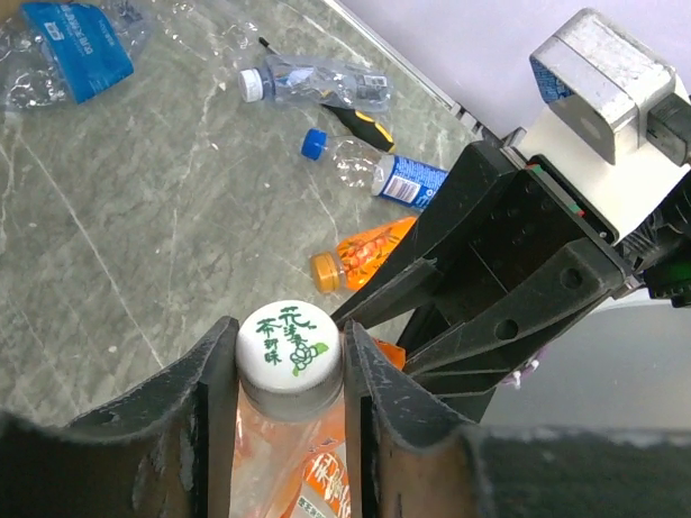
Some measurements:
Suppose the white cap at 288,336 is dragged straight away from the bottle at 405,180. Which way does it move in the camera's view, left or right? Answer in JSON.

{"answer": "left"}

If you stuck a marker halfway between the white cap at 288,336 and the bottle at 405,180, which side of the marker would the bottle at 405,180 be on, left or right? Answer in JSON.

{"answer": "right"}

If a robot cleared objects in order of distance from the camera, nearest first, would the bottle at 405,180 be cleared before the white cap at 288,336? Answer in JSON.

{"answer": "no"}

